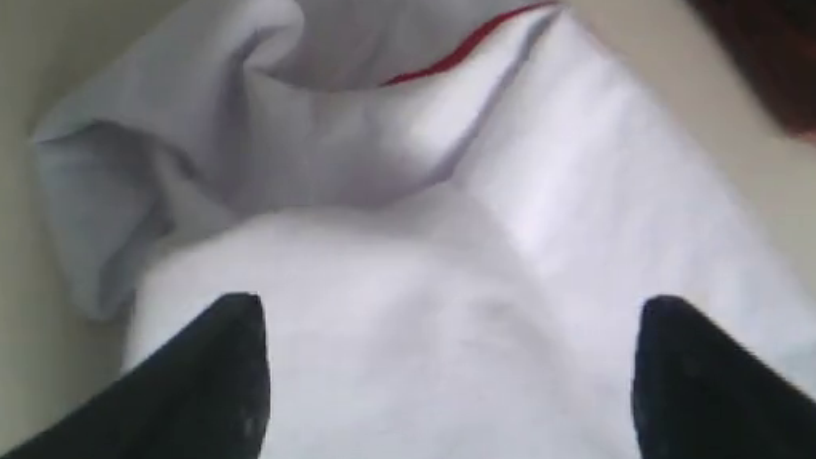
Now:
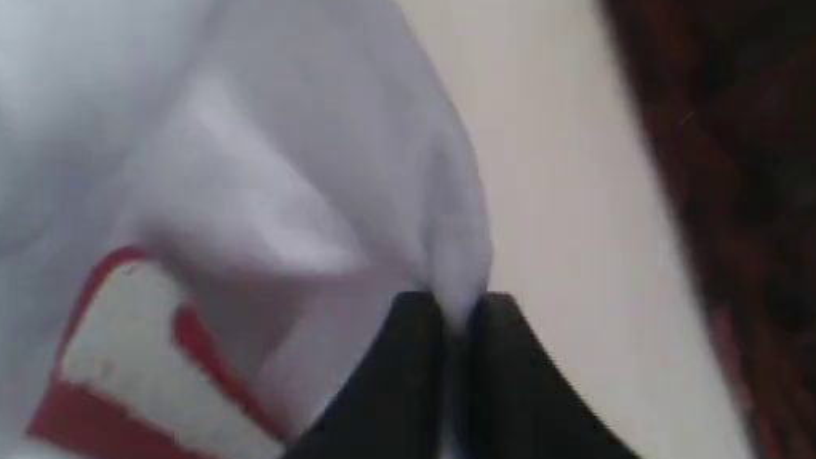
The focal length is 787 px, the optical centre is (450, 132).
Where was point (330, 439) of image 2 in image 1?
on the gripper
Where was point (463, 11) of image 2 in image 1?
out of view
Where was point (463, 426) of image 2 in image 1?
on the gripper
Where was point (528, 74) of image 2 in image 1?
out of view
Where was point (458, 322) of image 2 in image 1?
on the gripper
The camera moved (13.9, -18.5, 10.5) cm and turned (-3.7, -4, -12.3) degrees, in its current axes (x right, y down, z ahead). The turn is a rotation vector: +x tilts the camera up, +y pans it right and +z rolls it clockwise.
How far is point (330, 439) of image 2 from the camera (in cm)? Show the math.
Match in image 1: it moves with the camera, so can't triangulate
Estimated depth: about 7.8 cm
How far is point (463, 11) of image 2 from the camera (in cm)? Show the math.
Match in image 1: out of view, so can't triangulate
Estimated depth: about 29.9 cm
